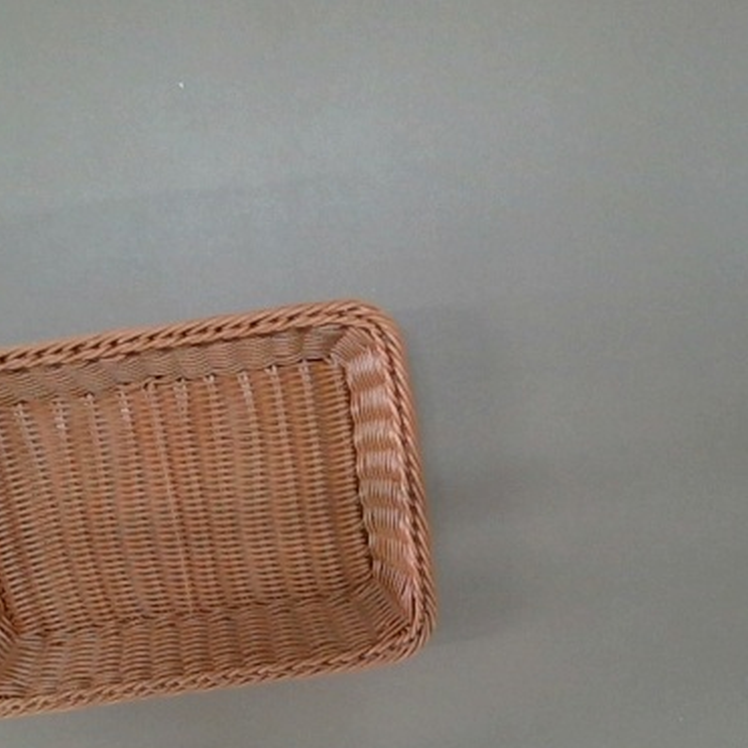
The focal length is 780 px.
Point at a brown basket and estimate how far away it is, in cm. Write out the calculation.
Location: (172, 509)
Opposite edges: (126, 332), (178, 689)
Span in the image = sqrt((178 - 126)**2 + (689 - 332)**2) = 361 px
True span ~ 24.0 cm
Depth = focal length * true span / span in the image = 780 * 24.0 / 361 = 51.9 cm
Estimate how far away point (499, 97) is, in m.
0.514
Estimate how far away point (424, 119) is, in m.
0.516
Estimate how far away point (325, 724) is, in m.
0.606
